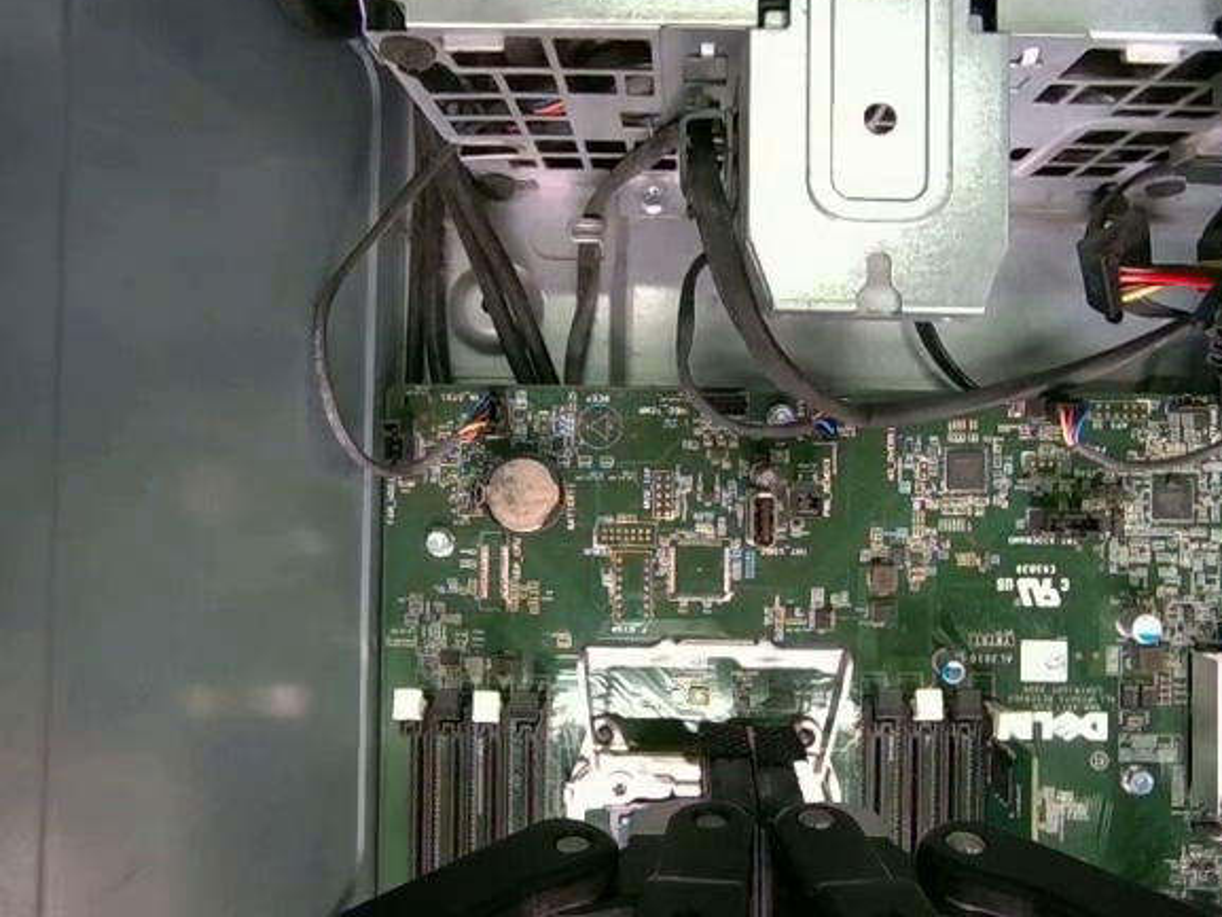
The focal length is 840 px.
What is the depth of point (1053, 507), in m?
0.233
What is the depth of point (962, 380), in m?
0.236
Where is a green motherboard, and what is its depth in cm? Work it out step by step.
Pixel: (958, 558)
Opposite edges: (384, 633), (1192, 660)
Size in the image = √((1192 - 384)² + (660 - 633)²) = 808 px
Actual size ≈ 22.6 cm
Depth = focal length × actual size / size in the image = 840 × 22.6 / 808 = 23.5 cm
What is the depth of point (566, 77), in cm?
17.9
